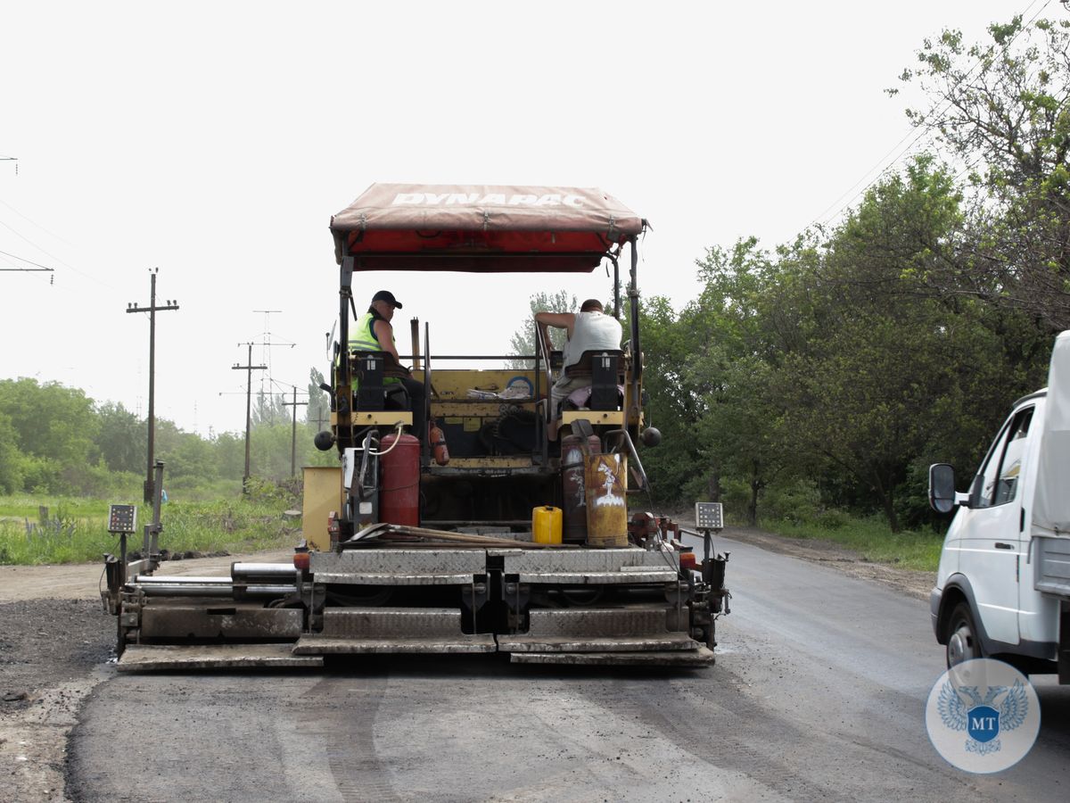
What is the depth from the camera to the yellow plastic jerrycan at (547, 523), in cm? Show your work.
Edge pixels: (547, 505), (547, 545)
Physical span parallel to the image plane ≈ 33.4 cm
Span in the image = 545 - 505 = 40 px
Focal length ≈ 1220 px
Depth = focal length * physical span / span in the image = 1220 * 33.4 / 40 = 1018.7 cm
